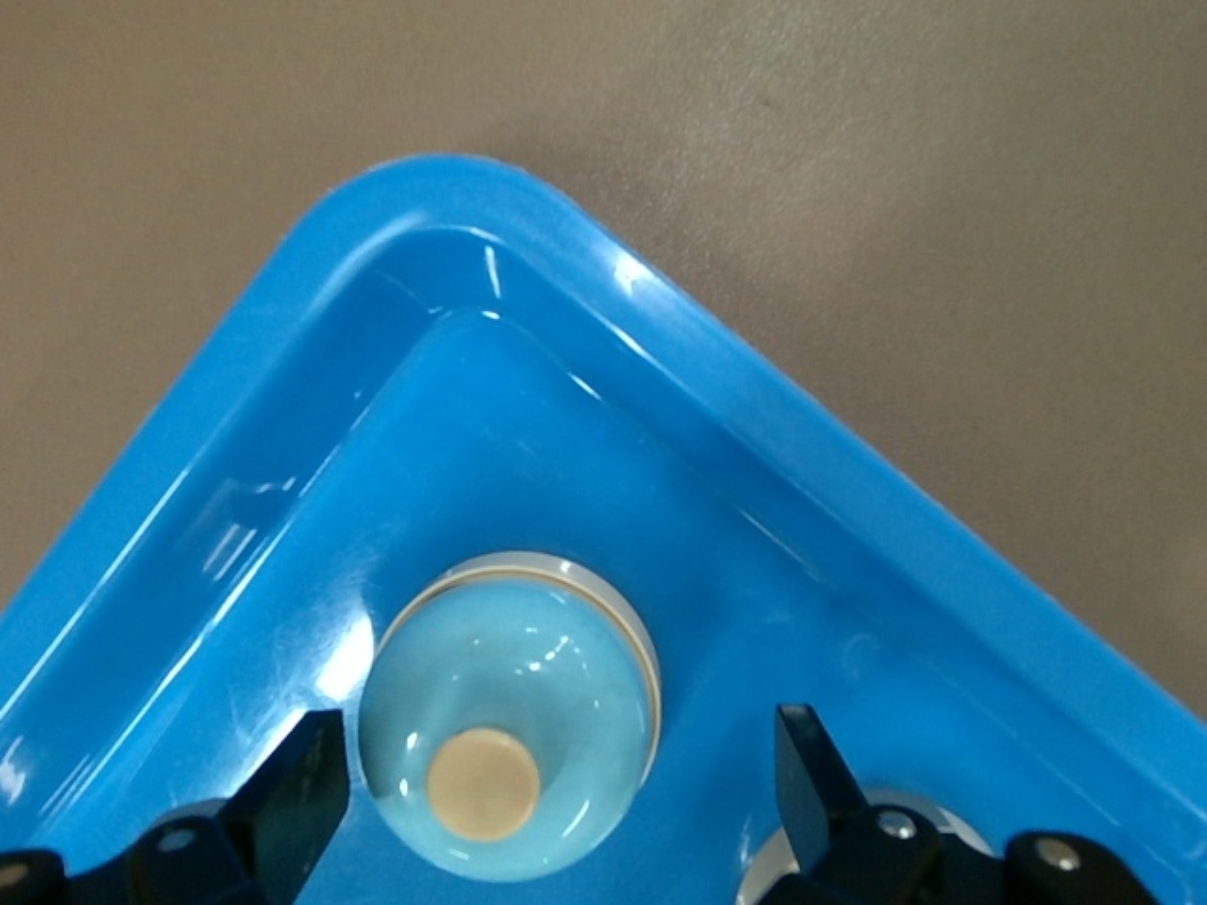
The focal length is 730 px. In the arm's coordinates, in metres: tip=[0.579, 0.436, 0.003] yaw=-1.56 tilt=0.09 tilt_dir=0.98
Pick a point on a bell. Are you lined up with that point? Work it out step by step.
Bell: pixel (508, 728)
Spot straight below the gripper: (559, 721)
Gap right in the picture ≈ -0.006 m
Gap up in the picture ≈ 0.012 m
Picture right, in the arm's axes = (cos(yaw), sin(yaw)) = (cos(-1.56), sin(-1.56)) = (0.011, -1.000)
Picture up, in the arm's axes = (-sin(yaw), cos(yaw)) = (1.000, 0.011)
Move = gap right × picture right + gap up × picture up = -0.006 × (0.011, -1.000) + 0.012 × (1.000, 0.011) = (0.012, 0.006) m
New position = tip + move = (0.579, 0.436) + (0.012, 0.006) = (0.591, 0.442) m
Distance to move = √(0.012² + 0.006²) = 0.013 m
Lined up (within 0.02 m)? 0.013 < 0.02, so yes
